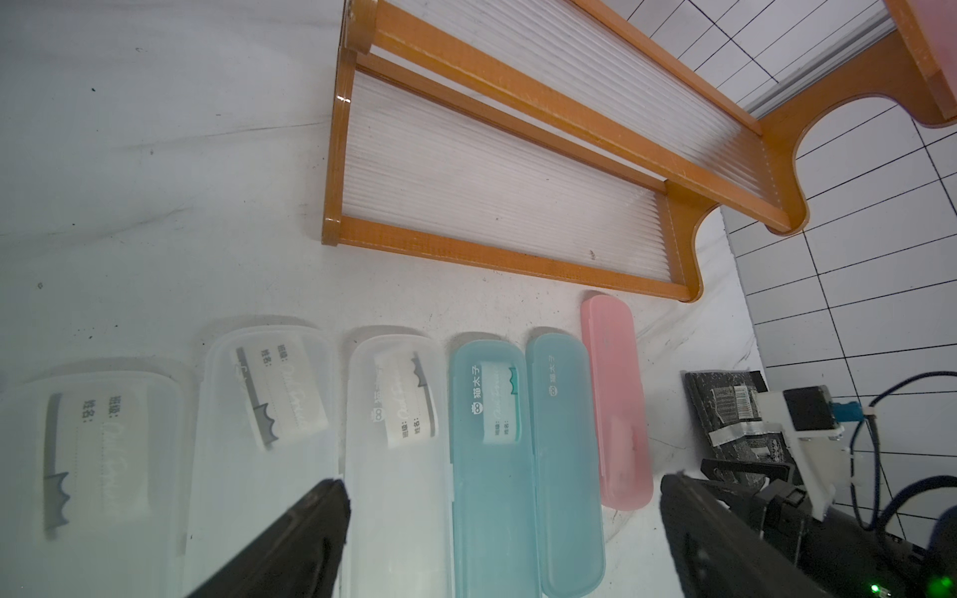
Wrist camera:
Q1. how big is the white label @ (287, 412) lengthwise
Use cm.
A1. Maybe 7.1 centimeters.

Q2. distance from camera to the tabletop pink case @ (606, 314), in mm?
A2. 420 millimeters, roughly.

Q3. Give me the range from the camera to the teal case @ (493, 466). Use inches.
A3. Roughly 11.3 inches from the viewpoint.

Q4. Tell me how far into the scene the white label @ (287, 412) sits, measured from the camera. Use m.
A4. 0.230 meters or so.

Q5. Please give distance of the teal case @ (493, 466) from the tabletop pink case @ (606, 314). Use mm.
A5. The distance is about 227 millimeters.

